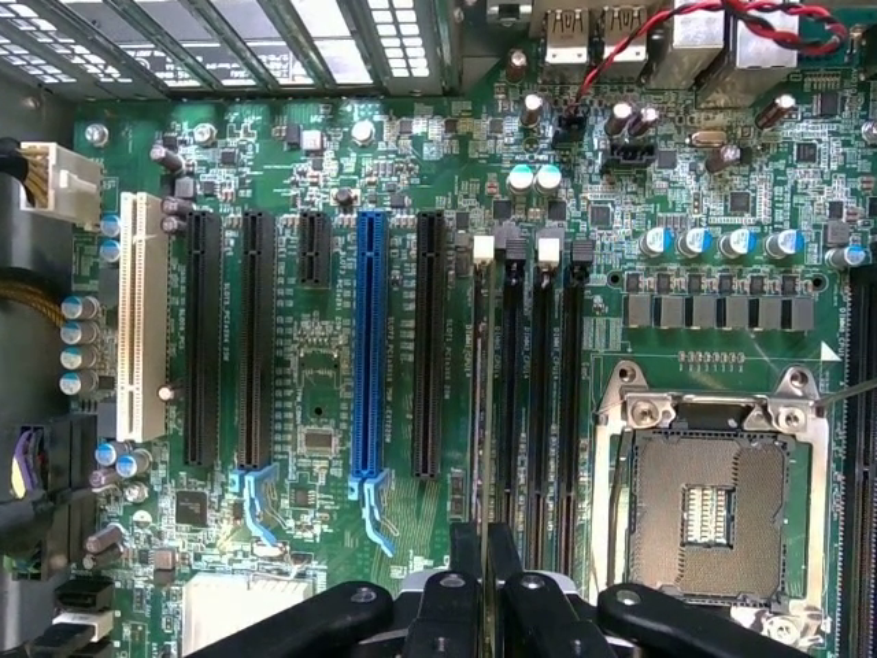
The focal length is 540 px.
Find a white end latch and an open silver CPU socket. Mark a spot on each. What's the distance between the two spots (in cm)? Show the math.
White end latch: pixel (483, 248), depth ≈ 17.1 cm
Open silver CPU socket: pixel (713, 507), depth ≈ 18.2 cm
Offset in the image plane ≈ 11.7 cm
Depth offset = 18.2 - 17.1 = 1.1 cm
Total distance = √(offset in the image plane² + depth offset²) = √(11.7² + 1.1²) = 11.8 cm
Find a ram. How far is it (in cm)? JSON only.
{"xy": [483, 398], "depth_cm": 18.7}
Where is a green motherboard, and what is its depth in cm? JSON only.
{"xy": [314, 411], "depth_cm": 19.4}
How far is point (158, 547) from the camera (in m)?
0.199
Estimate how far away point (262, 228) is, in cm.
18.6
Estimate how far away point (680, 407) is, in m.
0.182
